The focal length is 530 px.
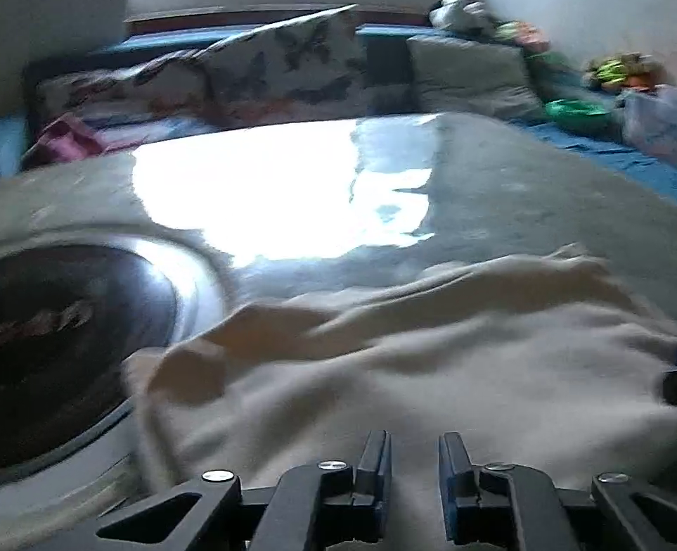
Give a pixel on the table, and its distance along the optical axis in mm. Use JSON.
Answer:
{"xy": [517, 188], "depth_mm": 471}

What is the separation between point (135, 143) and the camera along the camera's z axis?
1448mm

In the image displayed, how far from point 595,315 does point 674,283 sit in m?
0.126

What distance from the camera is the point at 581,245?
37.0cm

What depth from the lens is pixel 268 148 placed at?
1.804 ft

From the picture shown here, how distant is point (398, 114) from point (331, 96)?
37.6 cm

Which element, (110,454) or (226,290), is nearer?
(110,454)

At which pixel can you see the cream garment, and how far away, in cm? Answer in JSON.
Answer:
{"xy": [412, 357], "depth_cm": 21.7}

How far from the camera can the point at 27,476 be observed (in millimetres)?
181

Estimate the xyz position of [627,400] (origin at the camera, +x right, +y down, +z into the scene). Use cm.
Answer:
(12.5, 5.3, 19.7)

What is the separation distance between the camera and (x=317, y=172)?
0.487 metres

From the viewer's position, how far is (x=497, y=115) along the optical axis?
81.25 inches

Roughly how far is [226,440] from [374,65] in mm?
2107

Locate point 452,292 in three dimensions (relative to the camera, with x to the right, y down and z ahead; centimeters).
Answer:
(5.8, 0.8, 26.3)

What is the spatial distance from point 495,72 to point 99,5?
66.32 inches

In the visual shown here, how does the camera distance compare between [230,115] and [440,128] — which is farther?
[230,115]

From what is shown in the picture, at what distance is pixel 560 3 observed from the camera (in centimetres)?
226.1

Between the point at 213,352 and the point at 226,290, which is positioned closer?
the point at 213,352

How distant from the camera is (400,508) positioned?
5.97 inches
